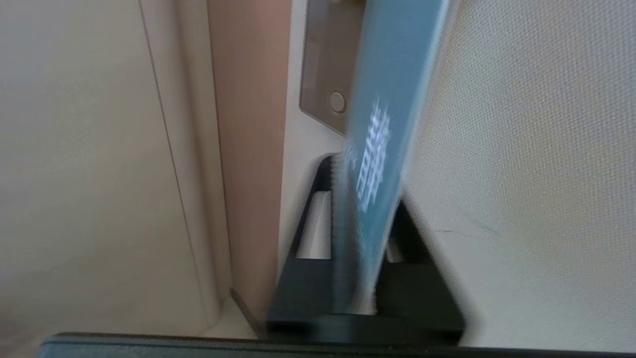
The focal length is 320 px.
(1) Now find how far the spot at pixel (276, 180) is from the spot at pixel (590, 220). In cm, please. Answer in a sentence.
Solution: They're about 45.7 cm apart.
(2) Looking at this photo, what's the depth of the spot at pixel (476, 266) (cm)? Answer in a sentence.
Solution: I'd estimate 20.1 cm.
(3) how far past the spot at pixel (590, 220) is the spot at pixel (276, 180), depth-wise
In cm, please. Tell me briefly.
Solution: Around 41.0 cm deeper.
(4) Distance of the spot at pixel (306, 112) from the lens (cm)? Tell me briefly.
Solution: Around 23.8 cm.
(5) Give me the direct distance from the spot at pixel (60, 61) to the spot at pixel (476, 266). In cm, please. Tell me briefly.
Solution: Somewhere around 51.5 cm.
(6) Say the depth of the spot at pixel (25, 60). In cm, please. Tell me briefly.
Solution: Approximately 37.8 cm.
(7) Estimate the distance from the camera to the spot at pixel (60, 61). In cm, please. Tell me briefly.
Solution: Maybe 40.0 cm.
